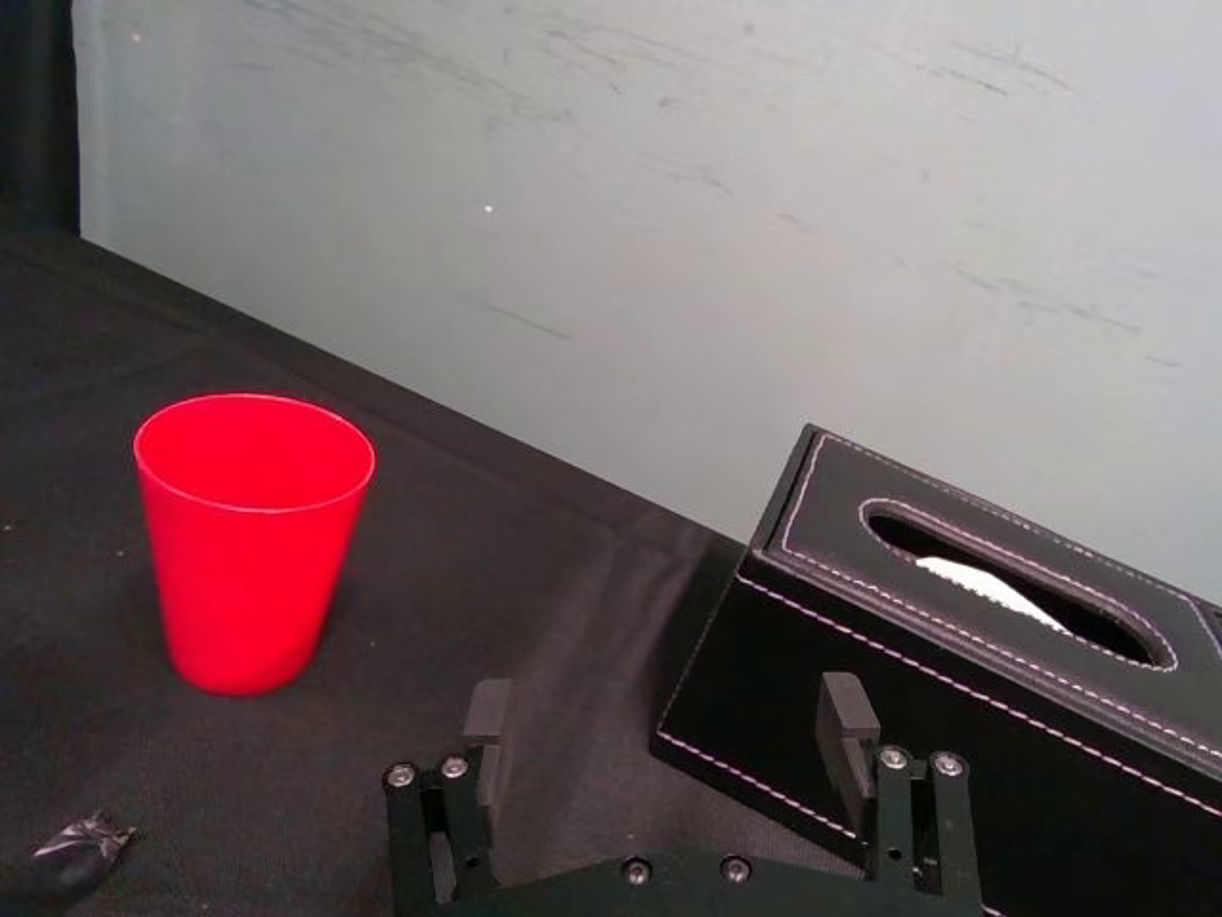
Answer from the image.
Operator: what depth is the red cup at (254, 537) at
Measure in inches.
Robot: 7.9
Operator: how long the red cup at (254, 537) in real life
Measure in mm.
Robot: 94
